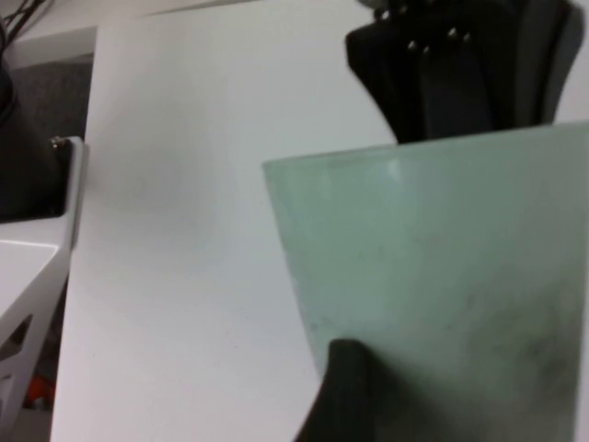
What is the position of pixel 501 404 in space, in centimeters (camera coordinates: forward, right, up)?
(11.0, 4.2, -3.5)

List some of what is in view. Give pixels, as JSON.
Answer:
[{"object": "cup", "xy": [443, 268]}]

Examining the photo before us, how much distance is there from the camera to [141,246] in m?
0.44

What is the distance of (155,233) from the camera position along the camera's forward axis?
0.44m

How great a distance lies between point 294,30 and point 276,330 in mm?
319

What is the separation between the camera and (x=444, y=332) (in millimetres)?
105

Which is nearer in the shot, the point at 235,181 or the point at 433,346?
the point at 433,346

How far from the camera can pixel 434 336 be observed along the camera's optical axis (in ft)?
0.35

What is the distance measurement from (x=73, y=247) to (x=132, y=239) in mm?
48

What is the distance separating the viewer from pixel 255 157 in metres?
0.48

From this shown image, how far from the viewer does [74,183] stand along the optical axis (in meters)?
0.47

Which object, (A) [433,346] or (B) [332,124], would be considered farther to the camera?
(B) [332,124]

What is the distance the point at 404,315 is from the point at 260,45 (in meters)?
0.49

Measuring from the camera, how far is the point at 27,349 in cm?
47.4

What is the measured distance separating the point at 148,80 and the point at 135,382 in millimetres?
297

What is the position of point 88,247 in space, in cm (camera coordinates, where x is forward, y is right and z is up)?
(44.1, -15.6, -1.6)

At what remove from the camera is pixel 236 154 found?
479 millimetres
